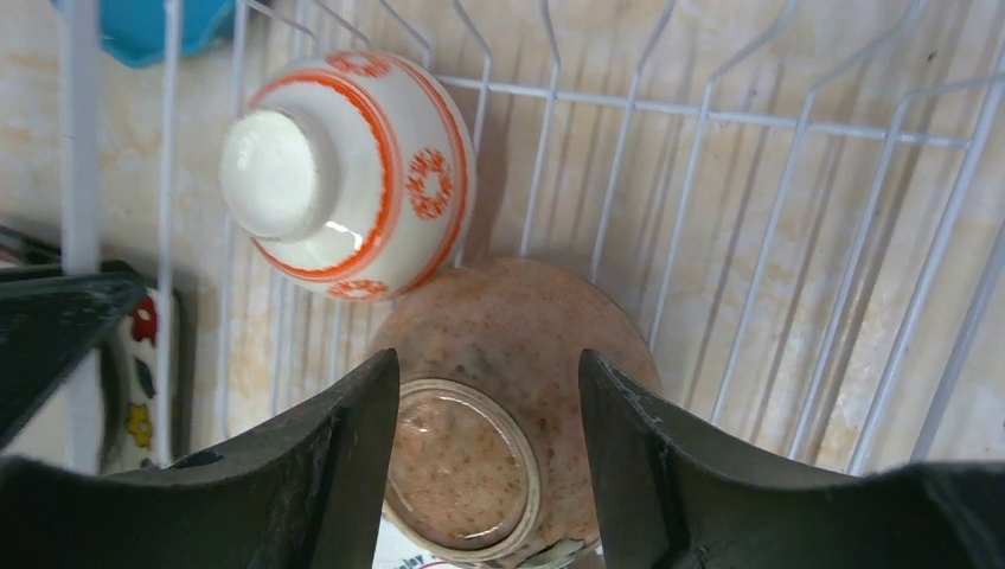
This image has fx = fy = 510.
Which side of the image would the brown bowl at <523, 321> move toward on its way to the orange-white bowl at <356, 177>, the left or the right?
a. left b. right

a

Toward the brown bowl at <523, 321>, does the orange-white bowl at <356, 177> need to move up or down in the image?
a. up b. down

b

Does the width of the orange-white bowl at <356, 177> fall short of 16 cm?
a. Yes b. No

a

